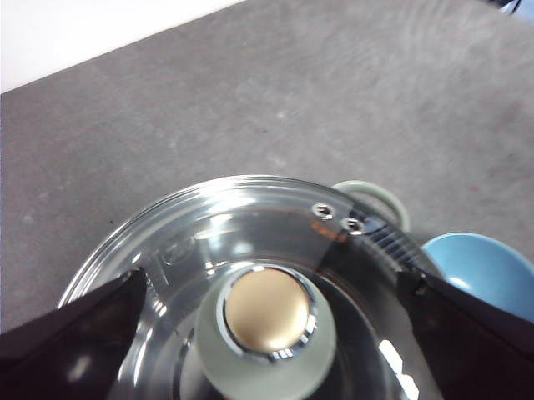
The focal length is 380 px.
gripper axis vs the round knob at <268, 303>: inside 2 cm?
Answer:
no
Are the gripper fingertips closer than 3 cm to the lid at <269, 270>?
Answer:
no
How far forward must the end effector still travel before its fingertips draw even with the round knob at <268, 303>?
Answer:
0.032 m
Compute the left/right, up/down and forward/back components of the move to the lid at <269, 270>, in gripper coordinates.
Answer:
left 0.002 m, down 0.026 m, forward 0.047 m
